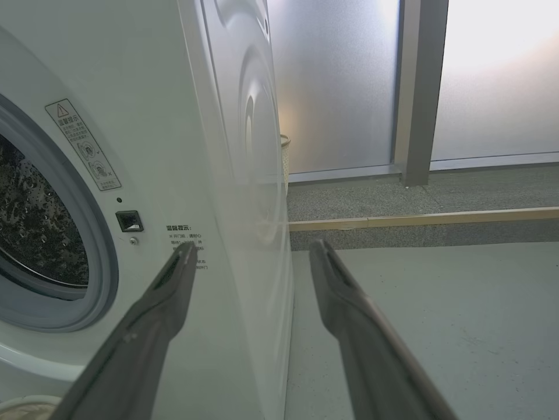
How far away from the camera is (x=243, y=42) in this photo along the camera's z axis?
0.323 m

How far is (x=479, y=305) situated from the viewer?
2.488 feet

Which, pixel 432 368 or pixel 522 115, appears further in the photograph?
pixel 522 115

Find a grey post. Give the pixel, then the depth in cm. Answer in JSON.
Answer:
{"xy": [415, 87], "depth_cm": 98.7}

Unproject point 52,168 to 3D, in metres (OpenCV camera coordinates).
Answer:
(-0.211, -0.039, 0.244)

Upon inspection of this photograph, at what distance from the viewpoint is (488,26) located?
97.1 centimetres

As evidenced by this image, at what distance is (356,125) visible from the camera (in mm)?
1174

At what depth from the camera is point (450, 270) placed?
0.881 meters

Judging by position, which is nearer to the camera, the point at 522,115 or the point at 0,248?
the point at 0,248

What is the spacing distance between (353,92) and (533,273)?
80.4 centimetres

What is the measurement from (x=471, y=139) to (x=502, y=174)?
172 mm

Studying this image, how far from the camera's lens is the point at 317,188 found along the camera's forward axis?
121.3 centimetres

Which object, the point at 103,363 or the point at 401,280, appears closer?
the point at 103,363

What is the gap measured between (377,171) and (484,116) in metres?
0.423

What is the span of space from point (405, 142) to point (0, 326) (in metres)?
1.216

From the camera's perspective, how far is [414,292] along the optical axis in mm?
822

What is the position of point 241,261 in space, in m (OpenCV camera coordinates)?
(-0.039, 0.051, 0.287)

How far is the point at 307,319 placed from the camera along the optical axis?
755 mm
